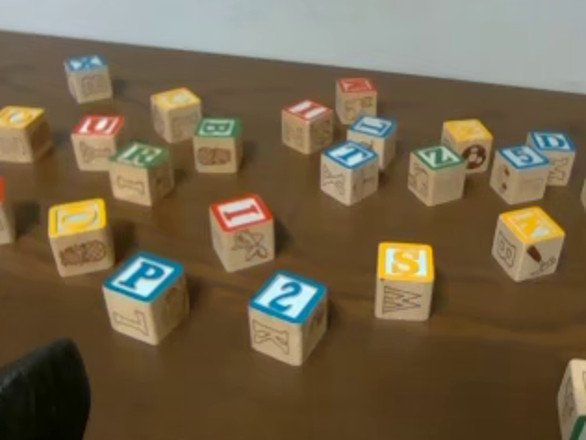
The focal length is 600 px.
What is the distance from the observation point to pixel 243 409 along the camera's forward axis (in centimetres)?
29.2

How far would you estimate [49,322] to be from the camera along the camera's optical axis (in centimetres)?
34.2

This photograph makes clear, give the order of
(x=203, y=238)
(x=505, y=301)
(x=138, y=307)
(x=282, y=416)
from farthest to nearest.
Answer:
(x=203, y=238)
(x=505, y=301)
(x=138, y=307)
(x=282, y=416)

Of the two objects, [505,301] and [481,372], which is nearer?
[481,372]

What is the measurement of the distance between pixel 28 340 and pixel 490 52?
0.459 metres

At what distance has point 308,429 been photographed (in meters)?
0.281

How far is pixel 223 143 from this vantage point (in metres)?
0.437

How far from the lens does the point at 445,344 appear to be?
31.4cm

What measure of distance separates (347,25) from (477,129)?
0.709ft

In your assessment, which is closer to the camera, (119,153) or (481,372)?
(481,372)

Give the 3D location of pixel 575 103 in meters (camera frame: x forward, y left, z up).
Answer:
(0.542, -0.273, 0.112)

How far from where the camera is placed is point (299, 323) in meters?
0.291

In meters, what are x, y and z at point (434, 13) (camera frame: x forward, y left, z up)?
(0.557, -0.137, 0.199)

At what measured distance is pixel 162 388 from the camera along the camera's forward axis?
30.3 cm

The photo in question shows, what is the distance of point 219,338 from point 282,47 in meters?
0.381

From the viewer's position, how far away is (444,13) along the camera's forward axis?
1.819ft

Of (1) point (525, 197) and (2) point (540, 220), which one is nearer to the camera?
(2) point (540, 220)

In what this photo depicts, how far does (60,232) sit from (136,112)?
20.8 cm

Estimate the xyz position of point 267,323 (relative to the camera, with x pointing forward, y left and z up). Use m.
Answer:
(0.300, 0.011, -0.050)

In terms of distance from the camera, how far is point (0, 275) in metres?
0.373

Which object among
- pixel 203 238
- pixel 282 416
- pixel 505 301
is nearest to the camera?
pixel 282 416

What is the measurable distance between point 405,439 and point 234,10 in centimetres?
47.3

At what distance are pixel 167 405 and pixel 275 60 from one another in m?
0.419
